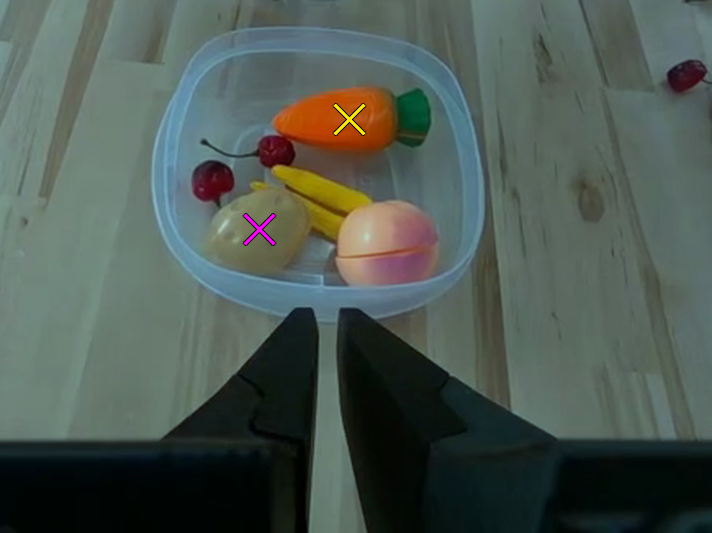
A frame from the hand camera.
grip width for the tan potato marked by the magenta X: 0.047 metres
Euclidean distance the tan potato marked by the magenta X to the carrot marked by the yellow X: 0.087 metres
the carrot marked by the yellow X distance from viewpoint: 0.305 metres
